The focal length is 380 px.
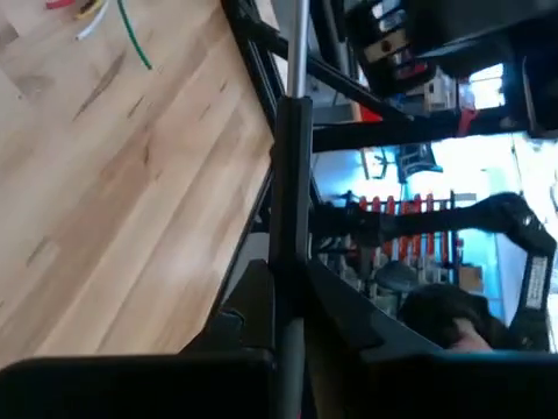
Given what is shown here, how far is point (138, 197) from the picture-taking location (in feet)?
1.243

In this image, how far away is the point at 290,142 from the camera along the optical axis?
0.099 m

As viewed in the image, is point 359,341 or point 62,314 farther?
point 62,314

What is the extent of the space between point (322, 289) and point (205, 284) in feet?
1.392

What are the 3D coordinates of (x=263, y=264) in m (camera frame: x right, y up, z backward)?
(-0.004, -0.015, -0.101)

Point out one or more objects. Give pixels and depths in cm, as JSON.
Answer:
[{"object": "thin shaft", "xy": [298, 52], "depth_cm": 10.2}]

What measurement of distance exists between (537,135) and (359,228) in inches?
24.91

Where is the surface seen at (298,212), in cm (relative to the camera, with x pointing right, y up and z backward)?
(0.5, -0.1, -9.9)

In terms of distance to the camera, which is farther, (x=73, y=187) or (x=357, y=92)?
(x=357, y=92)

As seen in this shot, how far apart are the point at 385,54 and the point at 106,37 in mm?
263

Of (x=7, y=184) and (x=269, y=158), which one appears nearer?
(x=7, y=184)

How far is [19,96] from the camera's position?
0.265 metres

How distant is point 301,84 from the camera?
101 mm

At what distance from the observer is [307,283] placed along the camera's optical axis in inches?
3.54

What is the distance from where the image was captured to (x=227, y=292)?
0.540 metres

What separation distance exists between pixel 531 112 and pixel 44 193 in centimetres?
32.4

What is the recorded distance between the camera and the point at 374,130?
2.113 ft

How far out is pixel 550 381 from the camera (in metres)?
0.038
